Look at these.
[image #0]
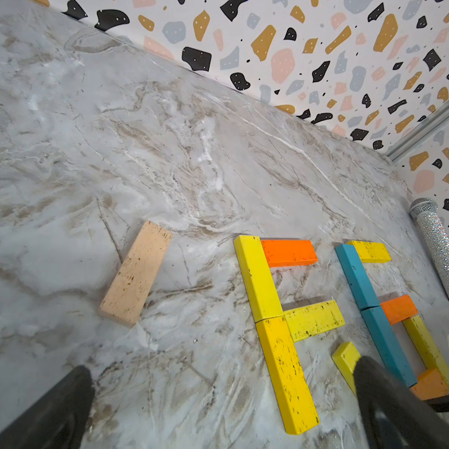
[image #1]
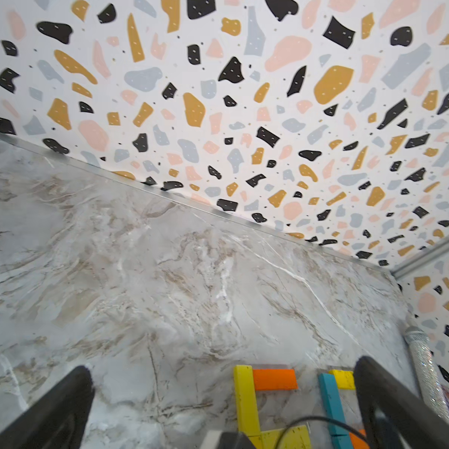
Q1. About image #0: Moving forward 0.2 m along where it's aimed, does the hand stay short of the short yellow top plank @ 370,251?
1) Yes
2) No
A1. 1)

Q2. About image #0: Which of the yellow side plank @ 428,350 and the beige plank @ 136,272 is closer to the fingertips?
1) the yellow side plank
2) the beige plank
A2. 2)

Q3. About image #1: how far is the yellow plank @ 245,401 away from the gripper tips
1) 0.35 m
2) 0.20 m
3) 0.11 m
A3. 1)

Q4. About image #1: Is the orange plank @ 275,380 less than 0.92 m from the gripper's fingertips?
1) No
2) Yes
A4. 2)

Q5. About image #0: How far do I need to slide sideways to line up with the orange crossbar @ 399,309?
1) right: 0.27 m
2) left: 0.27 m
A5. 1)

